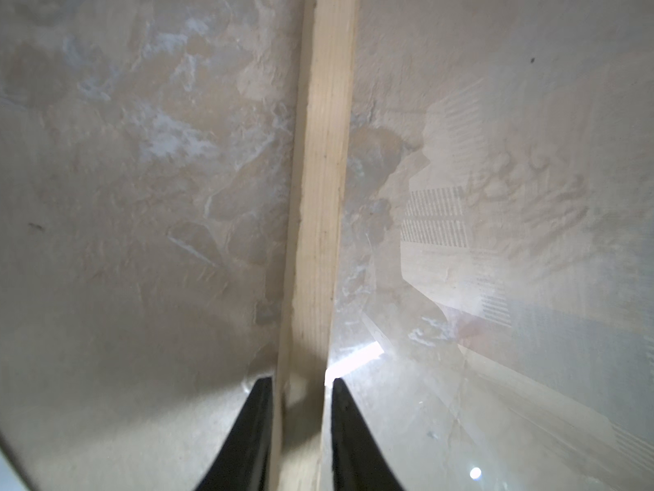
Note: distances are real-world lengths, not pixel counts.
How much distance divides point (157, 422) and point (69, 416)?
2.9cm

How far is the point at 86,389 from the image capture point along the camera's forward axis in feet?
0.298

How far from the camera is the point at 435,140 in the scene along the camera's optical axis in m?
0.123

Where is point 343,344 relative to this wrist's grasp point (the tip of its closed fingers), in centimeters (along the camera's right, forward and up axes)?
(1.7, 2.3, 0.9)

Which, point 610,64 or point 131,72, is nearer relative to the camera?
point 131,72

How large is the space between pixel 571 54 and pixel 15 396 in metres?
0.264

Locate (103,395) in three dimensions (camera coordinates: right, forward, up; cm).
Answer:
(-8.1, 9.3, -5.1)

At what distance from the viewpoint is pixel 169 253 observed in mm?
95

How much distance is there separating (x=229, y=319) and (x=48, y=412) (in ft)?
0.221

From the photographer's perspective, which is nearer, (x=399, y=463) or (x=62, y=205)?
(x=62, y=205)

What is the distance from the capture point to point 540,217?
0.143m

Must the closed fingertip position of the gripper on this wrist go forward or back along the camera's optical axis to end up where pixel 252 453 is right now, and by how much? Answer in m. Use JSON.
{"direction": "back", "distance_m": 0.031}

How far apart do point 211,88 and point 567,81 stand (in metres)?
0.163

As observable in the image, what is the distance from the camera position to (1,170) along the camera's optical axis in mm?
78

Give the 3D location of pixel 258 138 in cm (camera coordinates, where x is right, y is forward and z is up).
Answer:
(-2.6, 10.1, 3.8)

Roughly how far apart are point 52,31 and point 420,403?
19.4 cm

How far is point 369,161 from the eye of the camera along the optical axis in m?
0.115

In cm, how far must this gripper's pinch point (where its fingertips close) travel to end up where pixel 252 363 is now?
2.4

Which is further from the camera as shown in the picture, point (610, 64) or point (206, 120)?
point (610, 64)

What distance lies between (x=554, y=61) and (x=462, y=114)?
55 mm

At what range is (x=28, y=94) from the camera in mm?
78

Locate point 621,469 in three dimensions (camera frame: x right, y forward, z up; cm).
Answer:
(16.2, 17.4, -11.6)

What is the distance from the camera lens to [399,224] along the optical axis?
0.121 m

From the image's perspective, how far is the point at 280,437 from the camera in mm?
91

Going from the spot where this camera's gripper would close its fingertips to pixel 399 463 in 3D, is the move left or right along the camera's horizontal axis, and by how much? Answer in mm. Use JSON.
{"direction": "right", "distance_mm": 43}
